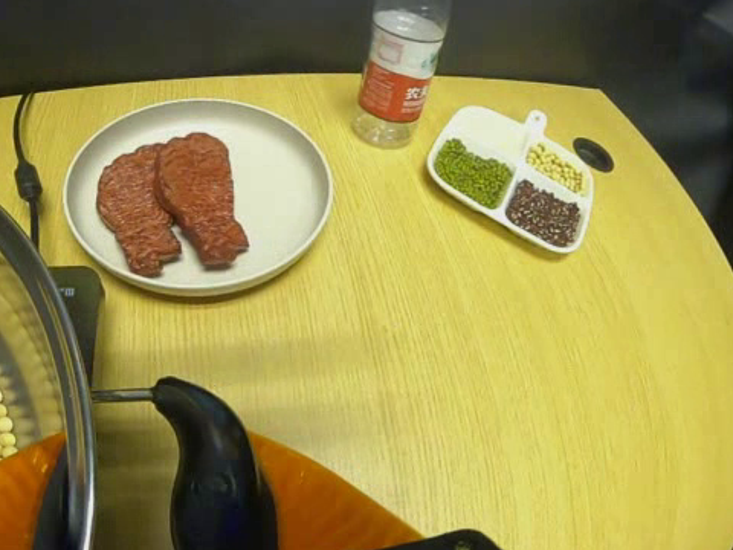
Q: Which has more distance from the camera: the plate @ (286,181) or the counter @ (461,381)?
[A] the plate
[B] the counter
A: A
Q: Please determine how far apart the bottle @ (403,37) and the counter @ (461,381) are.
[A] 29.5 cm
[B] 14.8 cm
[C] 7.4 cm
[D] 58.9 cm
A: A
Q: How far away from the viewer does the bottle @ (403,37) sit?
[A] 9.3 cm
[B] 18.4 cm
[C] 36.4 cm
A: C
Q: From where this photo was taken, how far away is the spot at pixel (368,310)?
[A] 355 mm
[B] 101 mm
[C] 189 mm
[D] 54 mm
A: A
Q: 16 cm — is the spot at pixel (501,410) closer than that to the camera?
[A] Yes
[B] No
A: B
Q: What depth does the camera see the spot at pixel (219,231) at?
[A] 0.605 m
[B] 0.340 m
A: B
